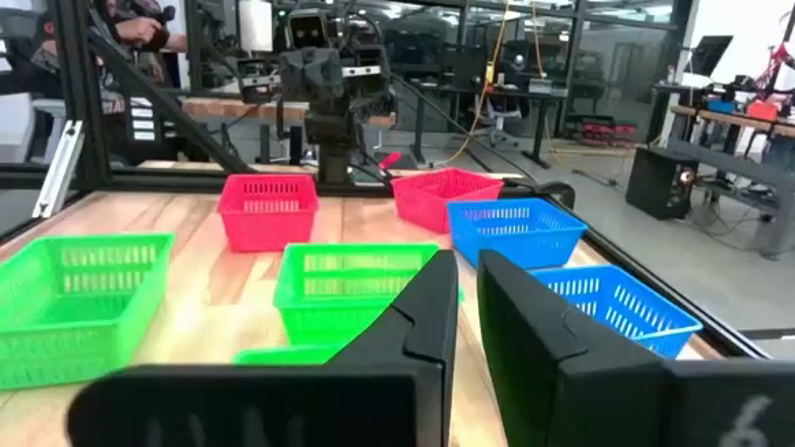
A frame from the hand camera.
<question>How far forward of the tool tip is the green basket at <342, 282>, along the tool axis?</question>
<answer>0.294 m</answer>
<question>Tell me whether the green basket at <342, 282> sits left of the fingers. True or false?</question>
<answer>true</answer>
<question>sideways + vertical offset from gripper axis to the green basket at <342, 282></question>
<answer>0.104 m to the left / 0.180 m down</answer>
